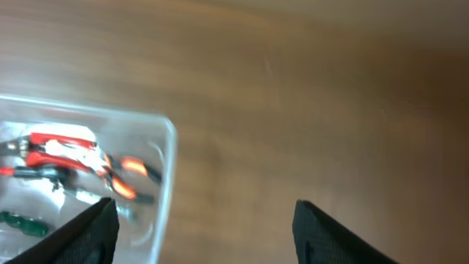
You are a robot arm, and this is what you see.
**how much left or right till im lined up with the green screwdriver**
left: 242 mm

**How far to the side of the end effector does the pliers lie?**
left: 239 mm

**Along the tool's up/down axis, how far is the green screwdriver from the gripper's pointing line?**
down: 233 mm

**What is the projected distance from the fingertips to the pliers along the approach direction?**
269 mm

**How much reach is still needed along the approach axis to get level with the green screwdriver?**
203 mm

